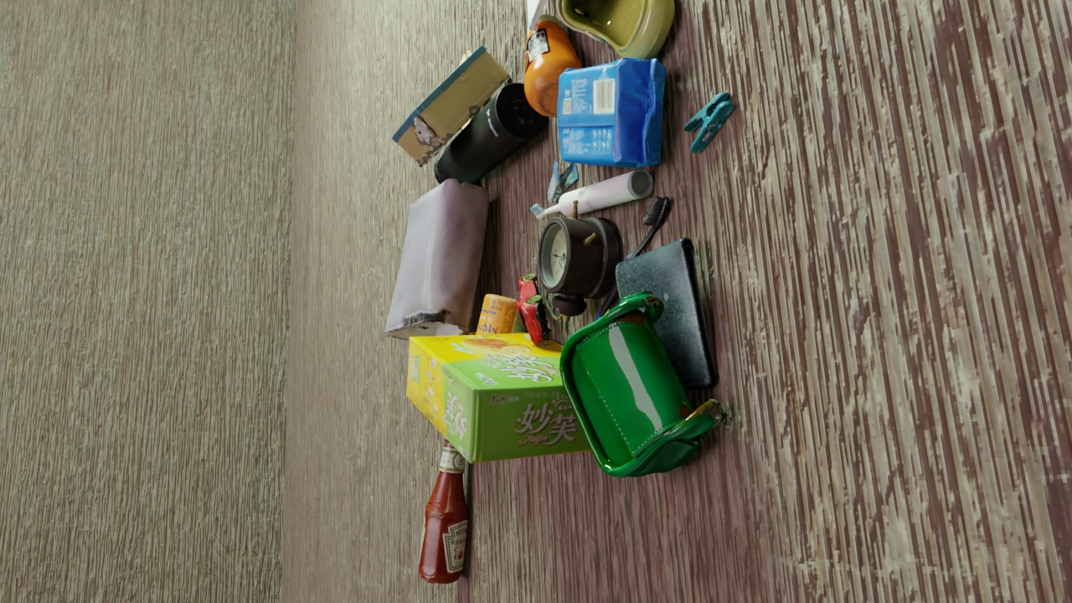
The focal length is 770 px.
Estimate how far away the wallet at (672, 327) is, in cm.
64.4
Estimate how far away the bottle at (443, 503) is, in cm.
105.1
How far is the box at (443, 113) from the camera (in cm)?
99.5
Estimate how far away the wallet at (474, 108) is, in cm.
112.7
